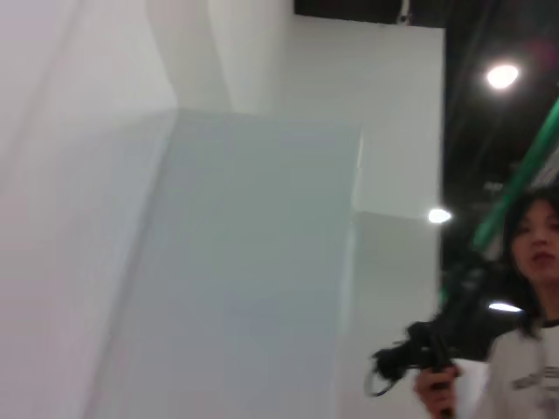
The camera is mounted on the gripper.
pixel x=548, y=380 distance from viewpoint:
100 cm.
pixel x=113, y=227 camera depth:
90 cm.
pixel x=487, y=203 observed depth:
599 cm.
pixel x=226, y=20 depth estimate:
155 cm.
viewer distance to pixel x=318, y=60:
271 cm.
nearer to lens (pixel x=376, y=236 / pixel x=153, y=278):
Pixel x=153, y=278.
